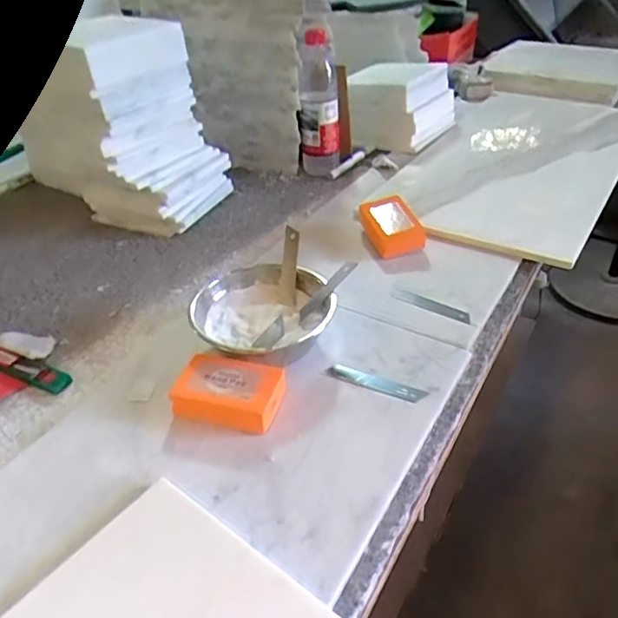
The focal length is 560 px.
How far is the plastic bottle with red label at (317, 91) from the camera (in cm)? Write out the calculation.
Opposite edges: (317, 25), (321, 176)
Actual size ≈ 26.5 cm
Size in pixels = √((321 - 317)² + (176 - 25)²) = 151 px
Depth = focal length × actual size / size in pixels = 560 × 26.5 / 151 = 98.3 cm
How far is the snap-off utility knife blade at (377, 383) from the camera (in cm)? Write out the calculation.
Opposite edges: (328, 368), (422, 398)
Actual size ≈ 9.9 cm
Size in pixels = √((422 - 328)² + (398 - 368)²) = 99 px
Depth = focal length × actual size / size in pixels = 560 × 9.9 / 99 = 56.0 cm
